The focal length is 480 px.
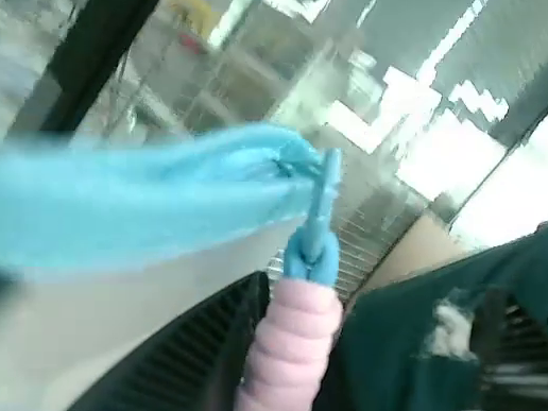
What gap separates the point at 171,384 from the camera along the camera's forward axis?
0.09 m

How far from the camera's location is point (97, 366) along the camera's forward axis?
36.8 cm

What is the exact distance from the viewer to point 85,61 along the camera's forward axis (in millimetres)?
588

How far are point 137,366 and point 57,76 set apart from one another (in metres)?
0.59

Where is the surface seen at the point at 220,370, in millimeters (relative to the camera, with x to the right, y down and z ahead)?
(-11, 33, 95)

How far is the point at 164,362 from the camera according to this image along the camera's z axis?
0.09m

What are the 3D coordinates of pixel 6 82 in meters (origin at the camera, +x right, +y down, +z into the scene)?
(-0.310, -0.143, 0.571)

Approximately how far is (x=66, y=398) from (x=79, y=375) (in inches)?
0.99

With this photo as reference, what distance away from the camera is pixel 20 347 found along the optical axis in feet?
1.11

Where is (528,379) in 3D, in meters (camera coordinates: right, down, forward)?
(0.047, 0.032, 0.086)

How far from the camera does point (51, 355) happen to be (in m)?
0.35

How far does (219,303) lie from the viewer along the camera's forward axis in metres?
0.11

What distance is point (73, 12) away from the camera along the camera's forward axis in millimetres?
562

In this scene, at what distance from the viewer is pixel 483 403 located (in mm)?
81
